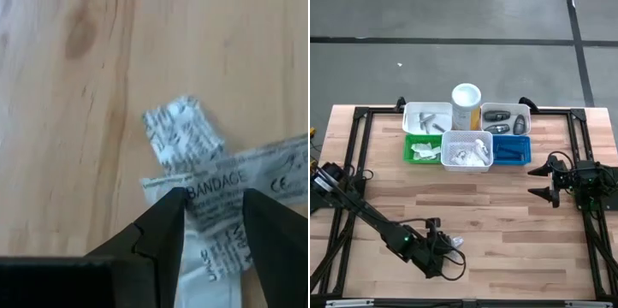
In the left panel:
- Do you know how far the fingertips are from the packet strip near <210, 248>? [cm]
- 1.7 centimetres
